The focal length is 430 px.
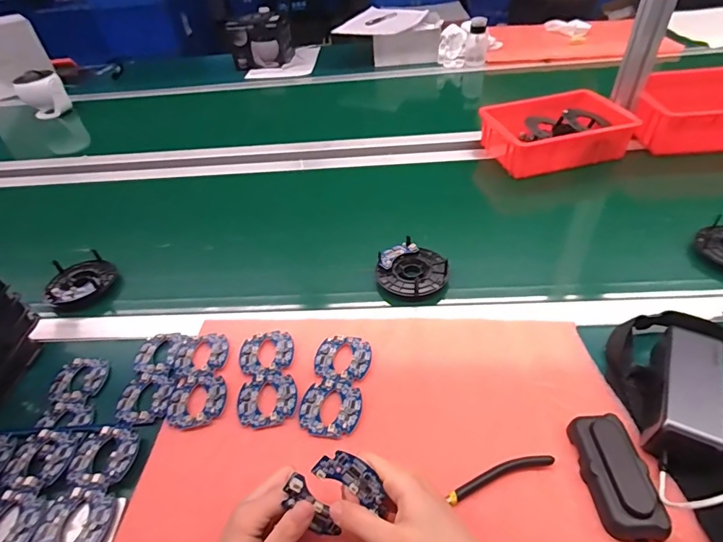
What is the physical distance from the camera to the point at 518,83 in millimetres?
1310

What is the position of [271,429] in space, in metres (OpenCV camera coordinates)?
(-0.095, 0.169, 0.451)

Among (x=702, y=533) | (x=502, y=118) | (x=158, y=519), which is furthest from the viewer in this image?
(x=502, y=118)

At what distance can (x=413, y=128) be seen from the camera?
4.664 feet

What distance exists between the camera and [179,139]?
1.415 meters

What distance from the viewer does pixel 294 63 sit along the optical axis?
141.8 centimetres

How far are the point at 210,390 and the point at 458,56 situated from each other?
118.1 cm

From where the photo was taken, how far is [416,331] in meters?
0.531

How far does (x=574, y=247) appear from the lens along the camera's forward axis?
1054mm

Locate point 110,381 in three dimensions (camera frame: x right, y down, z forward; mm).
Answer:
(-306, 136, 519)

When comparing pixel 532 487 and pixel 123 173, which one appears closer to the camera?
pixel 532 487

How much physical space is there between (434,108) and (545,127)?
1.889 ft

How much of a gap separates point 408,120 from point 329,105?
0.858ft

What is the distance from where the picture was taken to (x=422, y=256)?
63.6 cm

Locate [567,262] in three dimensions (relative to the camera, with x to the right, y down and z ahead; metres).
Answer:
(0.516, -0.020, 1.078)

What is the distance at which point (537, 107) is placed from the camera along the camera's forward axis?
0.868 meters

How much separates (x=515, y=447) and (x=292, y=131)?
1.263 metres

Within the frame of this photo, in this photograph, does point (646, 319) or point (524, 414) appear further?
point (646, 319)

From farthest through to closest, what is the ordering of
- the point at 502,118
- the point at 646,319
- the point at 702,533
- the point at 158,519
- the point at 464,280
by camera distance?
1. the point at 464,280
2. the point at 502,118
3. the point at 646,319
4. the point at 158,519
5. the point at 702,533

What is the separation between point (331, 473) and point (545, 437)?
0.741ft

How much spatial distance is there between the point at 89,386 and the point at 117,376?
0.032m

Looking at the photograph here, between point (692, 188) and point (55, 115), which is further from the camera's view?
point (55, 115)

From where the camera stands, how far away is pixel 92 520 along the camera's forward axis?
38.9 centimetres
